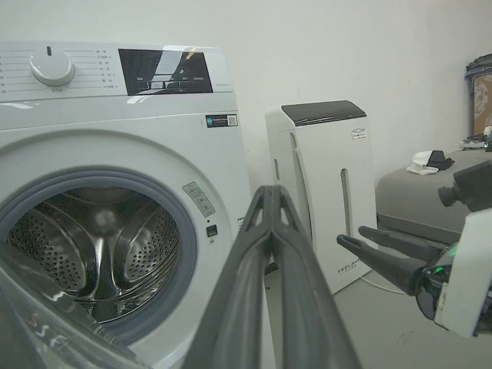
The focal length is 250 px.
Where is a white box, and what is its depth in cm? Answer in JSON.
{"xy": [329, 179], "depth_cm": 89.6}
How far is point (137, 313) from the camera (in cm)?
48.8
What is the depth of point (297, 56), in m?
1.16
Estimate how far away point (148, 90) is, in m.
0.45
